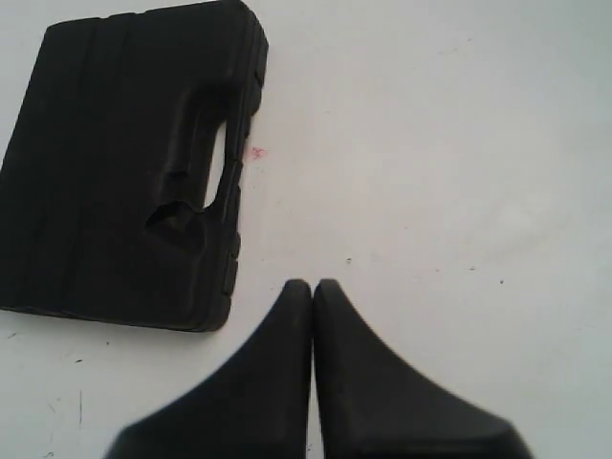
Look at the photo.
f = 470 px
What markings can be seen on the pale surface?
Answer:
The surface has scattered small dark specks and a small reddish mark.
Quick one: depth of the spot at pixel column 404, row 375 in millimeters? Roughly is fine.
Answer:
Roughly 73 mm.
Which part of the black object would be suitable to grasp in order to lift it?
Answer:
The built-in handle along its edge.
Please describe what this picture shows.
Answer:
A black case with a built-in handle lies on a pale, lightly marked surface, with the dark jaws of a gripper visible at the bottom of the view.
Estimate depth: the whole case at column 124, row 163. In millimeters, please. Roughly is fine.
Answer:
Roughly 372 mm.
